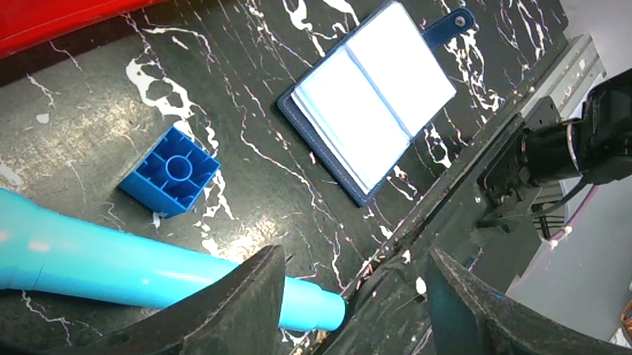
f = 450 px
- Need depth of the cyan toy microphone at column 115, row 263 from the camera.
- Maybe 208 millimetres.
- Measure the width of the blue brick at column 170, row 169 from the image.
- Probably around 32 millimetres.
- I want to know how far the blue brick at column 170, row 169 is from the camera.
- Looks like 231 millimetres.
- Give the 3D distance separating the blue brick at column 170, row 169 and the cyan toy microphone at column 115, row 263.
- Straight line: 54 millimetres.
